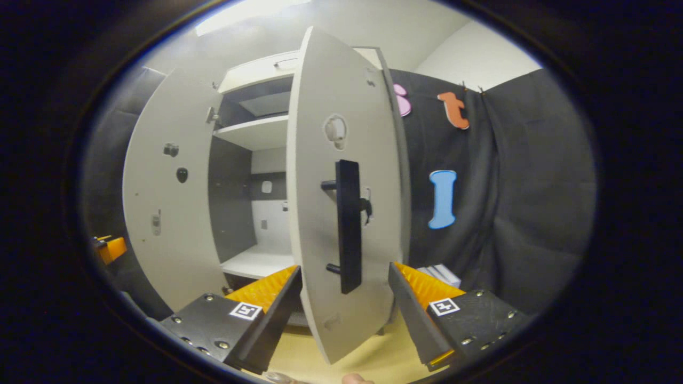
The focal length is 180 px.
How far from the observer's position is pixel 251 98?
0.440 m

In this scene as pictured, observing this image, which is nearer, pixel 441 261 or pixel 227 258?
pixel 227 258

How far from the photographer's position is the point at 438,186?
679 millimetres

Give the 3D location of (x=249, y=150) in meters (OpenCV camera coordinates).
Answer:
(-0.385, -0.219, 0.619)

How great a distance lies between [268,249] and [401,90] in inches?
41.09

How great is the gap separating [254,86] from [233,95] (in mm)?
88

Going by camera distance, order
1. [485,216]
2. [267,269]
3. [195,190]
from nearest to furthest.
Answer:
[195,190], [267,269], [485,216]

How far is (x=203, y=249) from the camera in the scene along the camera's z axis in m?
0.315

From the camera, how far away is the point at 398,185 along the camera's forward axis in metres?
0.340

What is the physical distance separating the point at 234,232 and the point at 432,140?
927mm

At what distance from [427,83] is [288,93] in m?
0.763

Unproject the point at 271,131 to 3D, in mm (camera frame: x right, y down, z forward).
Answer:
(-199, -209, 424)

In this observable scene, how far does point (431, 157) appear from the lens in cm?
67.8

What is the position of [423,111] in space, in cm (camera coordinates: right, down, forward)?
(40.0, -47.2, 67.0)

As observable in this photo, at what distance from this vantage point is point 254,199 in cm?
65.0

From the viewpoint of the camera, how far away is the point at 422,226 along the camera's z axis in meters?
0.699

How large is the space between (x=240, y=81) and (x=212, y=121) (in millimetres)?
171

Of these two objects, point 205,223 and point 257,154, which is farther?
point 257,154

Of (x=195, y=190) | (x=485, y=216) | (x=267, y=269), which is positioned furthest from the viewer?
(x=485, y=216)

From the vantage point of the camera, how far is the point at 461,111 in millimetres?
641

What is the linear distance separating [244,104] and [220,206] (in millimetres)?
433

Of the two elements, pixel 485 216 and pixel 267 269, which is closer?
pixel 267 269

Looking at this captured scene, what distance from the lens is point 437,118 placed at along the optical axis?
26.11 inches
